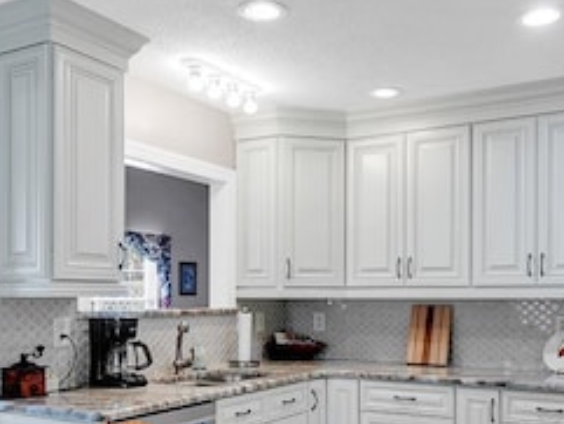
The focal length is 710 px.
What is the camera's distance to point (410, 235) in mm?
4174

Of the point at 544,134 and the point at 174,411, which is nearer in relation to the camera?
the point at 174,411

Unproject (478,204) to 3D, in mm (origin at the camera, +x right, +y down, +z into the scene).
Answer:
(1092, -25, 3985)

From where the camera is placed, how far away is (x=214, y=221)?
4.42 m

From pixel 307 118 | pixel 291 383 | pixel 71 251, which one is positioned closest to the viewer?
pixel 71 251

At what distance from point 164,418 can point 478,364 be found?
7.15 ft

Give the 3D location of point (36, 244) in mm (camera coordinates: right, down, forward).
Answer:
(-971, 137, 2792)

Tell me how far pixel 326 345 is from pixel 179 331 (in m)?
1.17

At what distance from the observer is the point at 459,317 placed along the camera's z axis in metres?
4.30

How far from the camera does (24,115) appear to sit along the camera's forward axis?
2.89 meters

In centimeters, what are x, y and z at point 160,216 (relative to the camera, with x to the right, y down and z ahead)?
(-116, 7, 678)

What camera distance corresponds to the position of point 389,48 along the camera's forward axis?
10.9ft

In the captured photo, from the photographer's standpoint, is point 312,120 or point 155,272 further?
point 155,272

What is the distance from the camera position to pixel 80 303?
135 inches

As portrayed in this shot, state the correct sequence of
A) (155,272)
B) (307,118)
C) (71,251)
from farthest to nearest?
(155,272) > (307,118) > (71,251)

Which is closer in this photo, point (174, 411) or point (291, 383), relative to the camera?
point (174, 411)

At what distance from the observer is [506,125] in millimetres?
3953

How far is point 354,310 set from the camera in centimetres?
461

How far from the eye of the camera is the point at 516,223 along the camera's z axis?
12.7ft

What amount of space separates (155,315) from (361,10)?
6.10ft

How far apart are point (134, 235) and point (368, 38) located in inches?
148

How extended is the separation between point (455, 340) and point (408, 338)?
287 mm

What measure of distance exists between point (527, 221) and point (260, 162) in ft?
5.22
